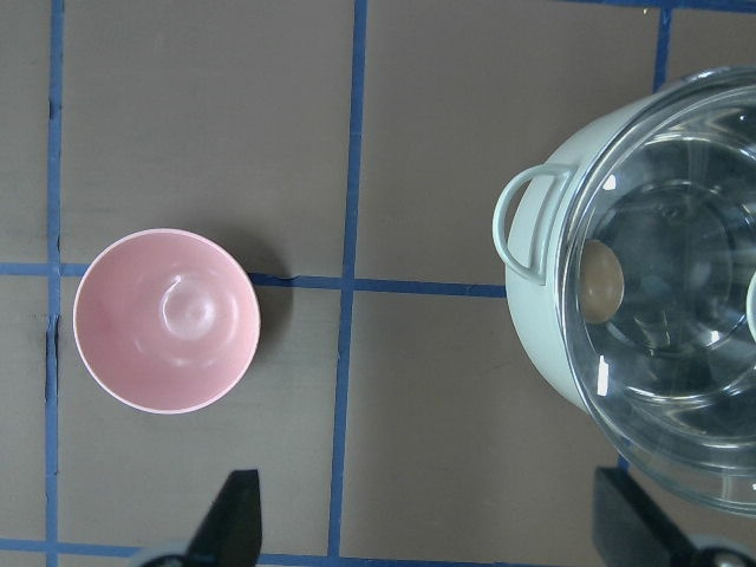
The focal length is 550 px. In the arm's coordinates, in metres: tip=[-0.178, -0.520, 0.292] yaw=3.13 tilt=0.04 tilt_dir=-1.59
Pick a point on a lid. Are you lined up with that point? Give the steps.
Lid: pixel (657, 262)
Going straight down, the gripper lands at: (396, 333)
Offset right in the image ≈ 0.196 m
Offset up in the image ≈ 0.056 m
Image right, in the arm's axes = (cos(yaw), sin(yaw)) = (cos(3.13), sin(3.13)) = (-1.000, 0.012)
Image up, in the arm's axes = (-sin(yaw), cos(yaw)) = (-0.012, -1.000)
Move = offset right × image right + offset up × image up = 0.196 × (-1.000, 0.012) + 0.056 × (-0.012, -1.000) = (-0.197, -0.054) m
Target = tip + move = (-0.178, -0.520) + (-0.197, -0.054) = (-0.375, -0.574) m
Length of the move = √((-0.197)² + (-0.054)²) = 0.204 m
Lined up (within 0.02 m)? 0.204 ≥ 0.02, so no
